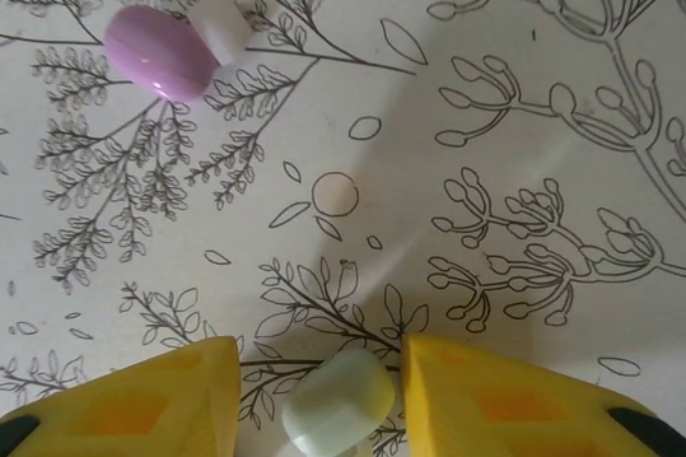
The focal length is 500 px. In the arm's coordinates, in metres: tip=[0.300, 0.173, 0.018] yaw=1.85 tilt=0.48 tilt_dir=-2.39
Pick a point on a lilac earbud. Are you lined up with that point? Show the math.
Lilac earbud: at (167, 56)
Spot straight below the gripper: (323, 355)
Gap right in the picture ≈ -0.024 m
Gap up in the picture ≈ 0.056 m
Picture right, in the arm's axes = (cos(yaw), sin(yaw)) = (cos(1.85), sin(1.85)) = (-0.276, 0.961)
Picture up, in the arm's axes = (-sin(yaw), cos(yaw)) = (-0.961, -0.276)
Move = gap right · picture right + gap up · picture up = -0.024 · (-0.276, 0.961) + 0.056 · (-0.961, -0.276) = (-0.047, -0.039) m
New position = tip + move = (0.300, 0.173) + (-0.047, -0.039) = (0.253, 0.134) m
Length of the move = √((-0.047)² + (-0.039)²) = 0.061 m
Lined up (within 0.02 m)? 0.061 ≥ 0.02, so no
